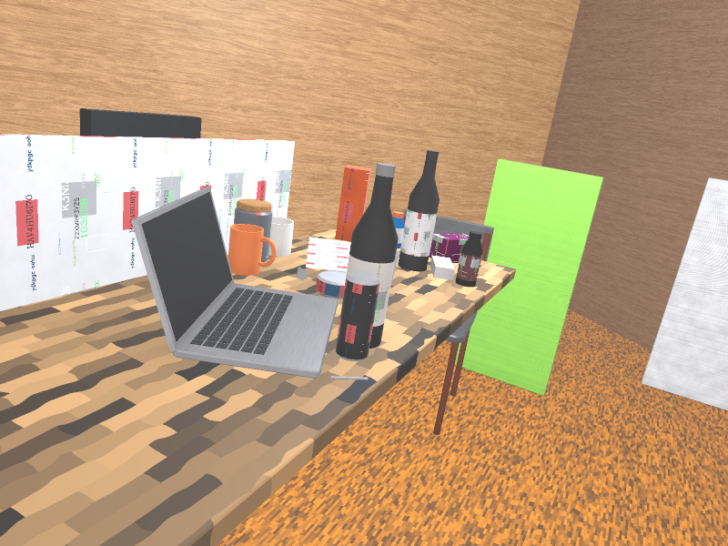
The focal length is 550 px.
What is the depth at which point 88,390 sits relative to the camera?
0.683 metres

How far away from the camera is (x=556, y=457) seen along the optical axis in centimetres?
231.2

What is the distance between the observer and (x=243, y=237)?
1157mm

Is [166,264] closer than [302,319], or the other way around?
[166,264]

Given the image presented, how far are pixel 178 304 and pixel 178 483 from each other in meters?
0.332

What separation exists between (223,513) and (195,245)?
51.0 centimetres

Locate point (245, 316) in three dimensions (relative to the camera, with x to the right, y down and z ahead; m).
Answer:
(-0.204, 0.074, 0.944)

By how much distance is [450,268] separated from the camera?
4.494 feet

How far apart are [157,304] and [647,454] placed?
2.396m

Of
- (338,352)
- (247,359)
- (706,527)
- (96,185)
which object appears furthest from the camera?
(706,527)

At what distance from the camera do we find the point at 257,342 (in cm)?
85.4

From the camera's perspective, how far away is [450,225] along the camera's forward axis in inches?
98.78

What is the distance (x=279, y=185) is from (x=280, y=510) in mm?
1067

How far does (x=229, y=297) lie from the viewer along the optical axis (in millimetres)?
1017

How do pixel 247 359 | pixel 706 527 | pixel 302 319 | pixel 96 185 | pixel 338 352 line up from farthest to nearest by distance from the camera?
1. pixel 706 527
2. pixel 96 185
3. pixel 302 319
4. pixel 338 352
5. pixel 247 359

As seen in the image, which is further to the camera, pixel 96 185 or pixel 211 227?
pixel 96 185

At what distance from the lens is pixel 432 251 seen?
1.549 m

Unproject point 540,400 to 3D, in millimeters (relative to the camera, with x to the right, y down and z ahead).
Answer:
(893, 645, 2775)

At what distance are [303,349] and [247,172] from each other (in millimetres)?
966

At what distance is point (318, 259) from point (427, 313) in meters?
0.371

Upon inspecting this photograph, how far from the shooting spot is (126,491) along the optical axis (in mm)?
529

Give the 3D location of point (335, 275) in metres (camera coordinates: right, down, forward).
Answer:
(-0.061, 0.005, 1.162)
